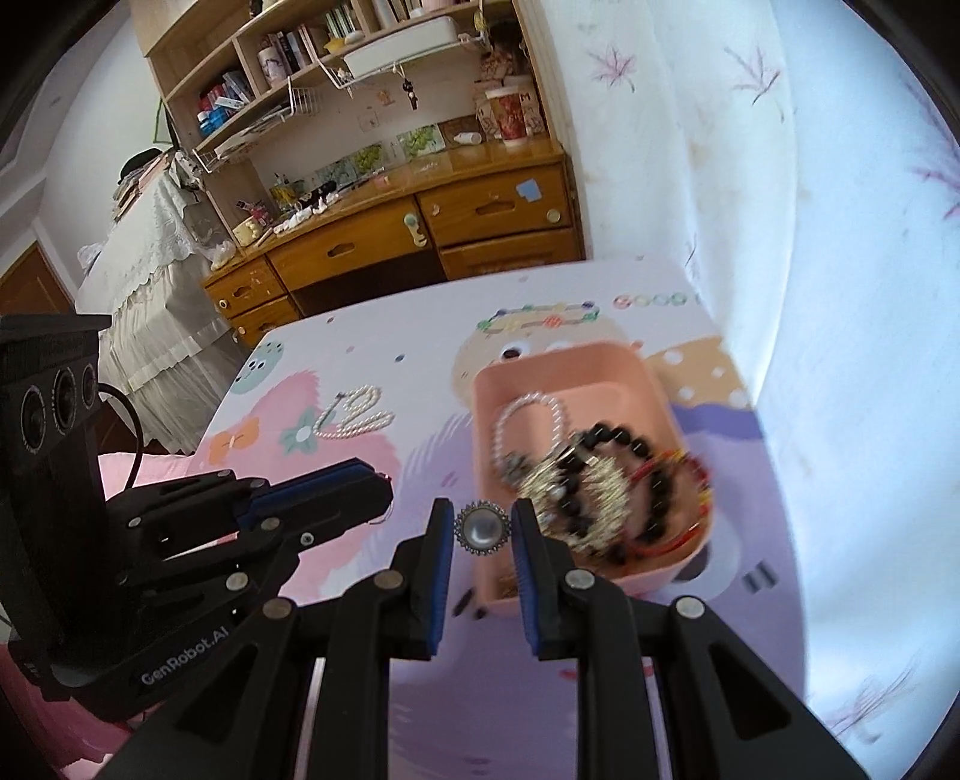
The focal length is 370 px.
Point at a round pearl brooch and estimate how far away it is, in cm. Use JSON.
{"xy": [482, 528], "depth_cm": 12.5}
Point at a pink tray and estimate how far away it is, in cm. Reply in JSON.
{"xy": [636, 366], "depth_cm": 25.3}
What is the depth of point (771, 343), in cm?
19.8
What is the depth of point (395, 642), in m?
0.064
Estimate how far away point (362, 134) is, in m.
1.003
